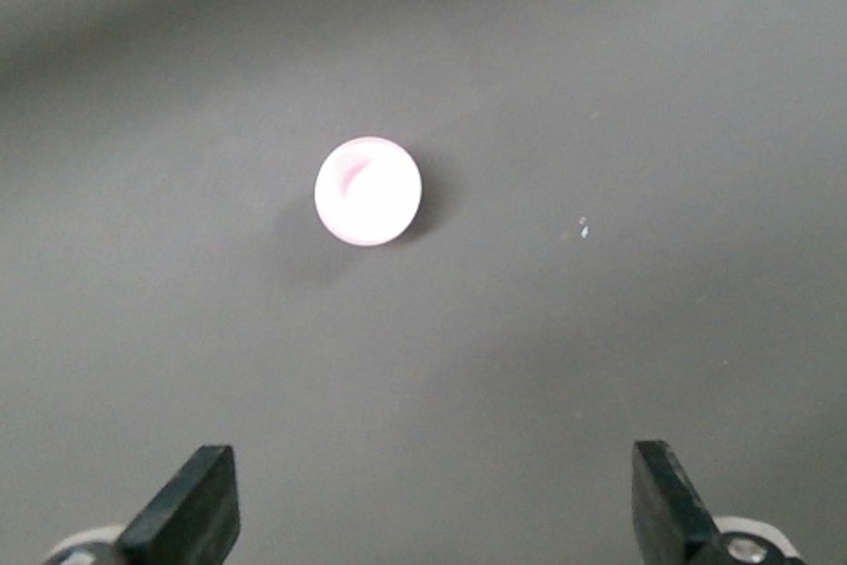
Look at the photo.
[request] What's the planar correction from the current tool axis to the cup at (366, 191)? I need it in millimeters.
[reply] 81 mm left, 60 mm up
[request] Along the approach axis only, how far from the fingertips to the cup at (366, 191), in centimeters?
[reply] roughly 38.4 cm
